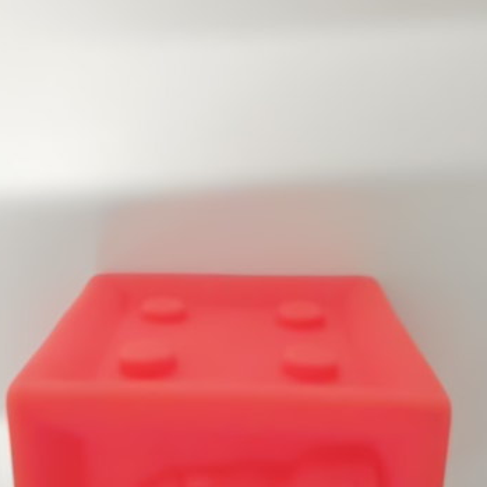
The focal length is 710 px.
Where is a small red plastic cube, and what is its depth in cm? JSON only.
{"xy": [228, 438], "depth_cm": 8.8}
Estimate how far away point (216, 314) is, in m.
0.116
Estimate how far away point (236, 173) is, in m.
0.129
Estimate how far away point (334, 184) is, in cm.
12.9
